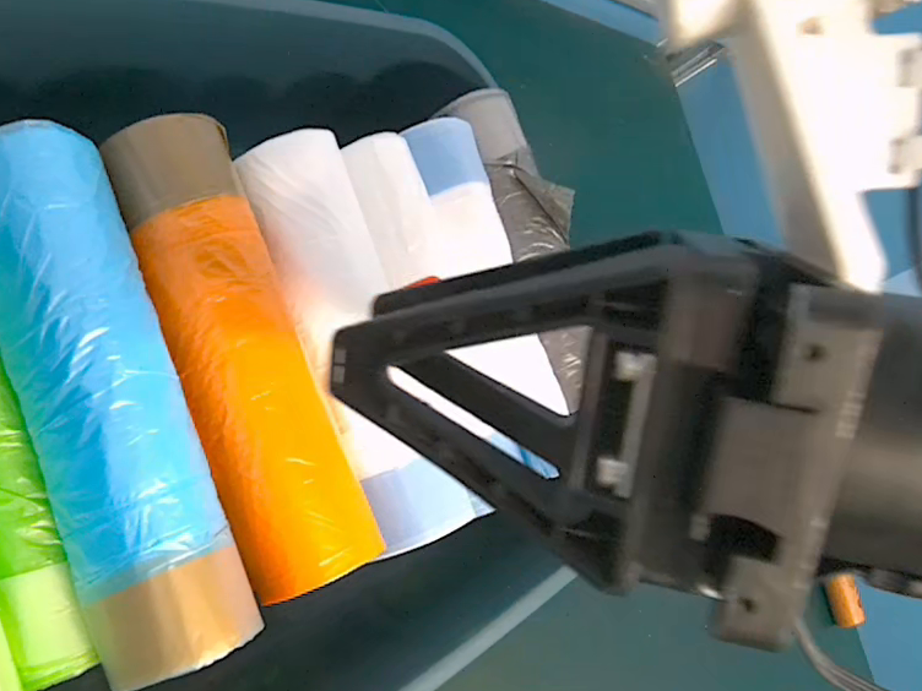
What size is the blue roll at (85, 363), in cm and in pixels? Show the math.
Actual span ≈ 14.3 cm
Edges: (4, 126), (189, 669)
Apparent span = √((189 - 4)² + (669 - 126)²) = 574 px
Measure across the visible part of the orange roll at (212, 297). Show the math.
Actual span ≈ 14.1 cm
Edges: (144, 123), (325, 583)
Apparent span = √((325 - 144)² + (583 - 123)²) = 494 px
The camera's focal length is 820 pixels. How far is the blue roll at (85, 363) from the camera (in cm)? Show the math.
Distance = focal length · actual span / apparent span = 820 · 14.3 / 574 = 20.4 cm
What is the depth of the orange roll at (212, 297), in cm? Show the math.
Distance = focal length · actual span / apparent span = 820 · 14.1 / 494 = 23.4 cm
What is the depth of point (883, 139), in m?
0.153
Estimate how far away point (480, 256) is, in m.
0.341
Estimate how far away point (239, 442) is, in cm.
24.2
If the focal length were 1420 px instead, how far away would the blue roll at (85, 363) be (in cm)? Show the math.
Distance = focal length · actual span / apparent span = 1420 · 14.3 / 574 = 35.4 cm
